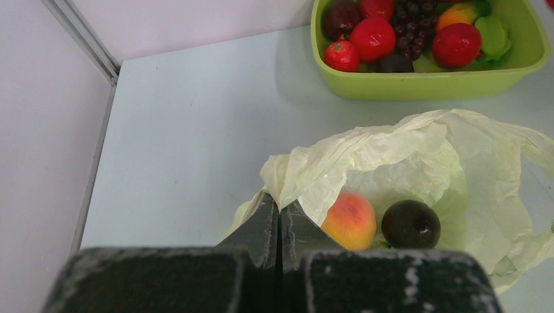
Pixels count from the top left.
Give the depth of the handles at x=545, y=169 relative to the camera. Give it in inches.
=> 12.6in
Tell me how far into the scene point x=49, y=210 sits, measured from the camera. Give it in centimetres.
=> 46.9cm
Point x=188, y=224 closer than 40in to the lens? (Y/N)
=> Y
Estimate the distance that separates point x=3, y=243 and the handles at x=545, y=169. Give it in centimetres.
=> 66.4cm
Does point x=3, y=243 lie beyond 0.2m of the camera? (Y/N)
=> Y
